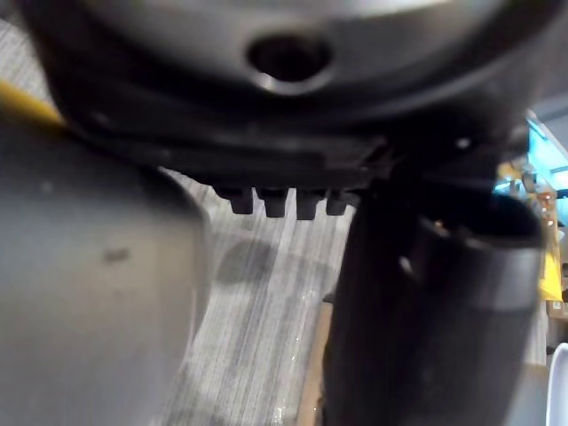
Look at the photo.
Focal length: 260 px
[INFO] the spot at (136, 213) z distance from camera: 67 mm
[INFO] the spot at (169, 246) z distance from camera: 76 mm
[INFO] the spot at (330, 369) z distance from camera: 68 mm
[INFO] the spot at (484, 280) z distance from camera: 44 mm
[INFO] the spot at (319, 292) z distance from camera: 797 mm
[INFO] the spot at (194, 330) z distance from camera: 97 mm
